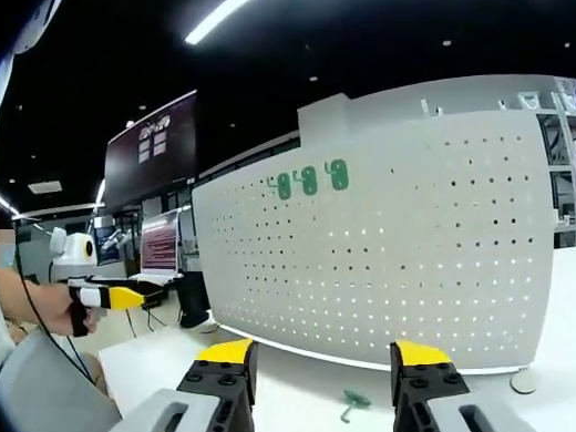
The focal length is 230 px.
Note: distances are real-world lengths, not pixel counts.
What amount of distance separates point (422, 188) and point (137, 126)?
3.431ft

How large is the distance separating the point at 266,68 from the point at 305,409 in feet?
9.528

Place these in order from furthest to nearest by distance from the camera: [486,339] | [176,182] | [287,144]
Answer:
[287,144]
[176,182]
[486,339]

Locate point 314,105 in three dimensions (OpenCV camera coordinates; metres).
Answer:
(0.317, -1.521, 2.963)

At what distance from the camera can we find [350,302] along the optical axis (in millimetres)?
330

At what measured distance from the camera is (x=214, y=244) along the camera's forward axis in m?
0.538

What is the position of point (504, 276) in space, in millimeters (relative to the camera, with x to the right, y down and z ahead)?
(265, 70, 190)

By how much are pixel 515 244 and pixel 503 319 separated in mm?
105

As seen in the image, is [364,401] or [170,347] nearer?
[364,401]

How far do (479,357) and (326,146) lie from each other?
0.393 metres

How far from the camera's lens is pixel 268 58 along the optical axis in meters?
2.170

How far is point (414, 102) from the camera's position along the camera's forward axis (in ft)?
7.622

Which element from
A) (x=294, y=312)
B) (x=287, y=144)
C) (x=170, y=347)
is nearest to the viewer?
(x=294, y=312)

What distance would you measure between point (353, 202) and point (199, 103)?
0.703 metres

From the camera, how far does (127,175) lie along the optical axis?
81.4 cm

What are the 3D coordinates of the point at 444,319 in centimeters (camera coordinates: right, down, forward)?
(20.8, 13.8, 24.1)

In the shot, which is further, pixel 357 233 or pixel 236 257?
pixel 236 257

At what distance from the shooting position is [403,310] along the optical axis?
0.279 meters

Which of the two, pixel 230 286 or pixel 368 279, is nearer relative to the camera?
pixel 368 279

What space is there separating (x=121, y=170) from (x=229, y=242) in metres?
0.747

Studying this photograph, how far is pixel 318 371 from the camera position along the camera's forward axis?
0.331 meters

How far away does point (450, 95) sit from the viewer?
6.665 ft

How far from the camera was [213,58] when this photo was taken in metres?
2.049
